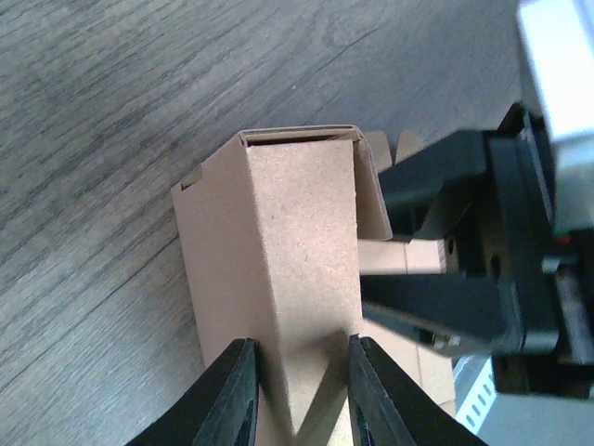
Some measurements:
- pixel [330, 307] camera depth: 9 centimeters.
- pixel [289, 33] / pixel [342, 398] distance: 22 centimeters.
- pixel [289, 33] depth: 23 centimeters.
